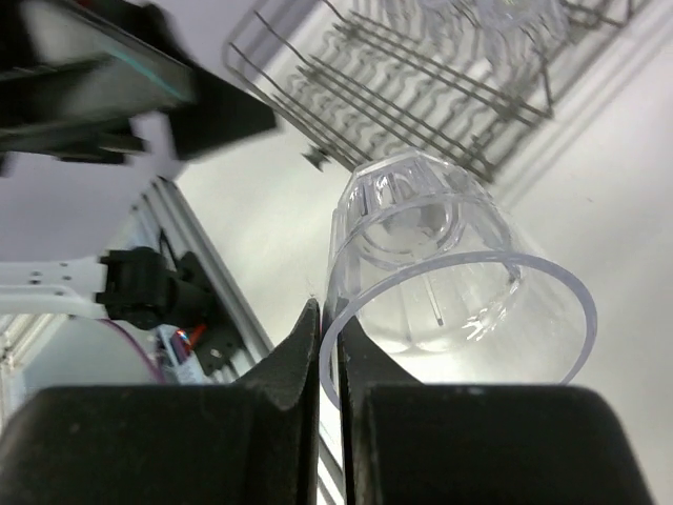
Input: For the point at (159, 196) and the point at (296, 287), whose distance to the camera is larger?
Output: The point at (159, 196) is farther.
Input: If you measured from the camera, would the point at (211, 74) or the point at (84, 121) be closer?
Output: the point at (84, 121)
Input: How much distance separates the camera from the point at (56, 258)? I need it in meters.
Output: Roughly 0.754 m from the viewpoint.
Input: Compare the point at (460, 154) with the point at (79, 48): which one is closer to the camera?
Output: It looks like the point at (79, 48) is nearer.
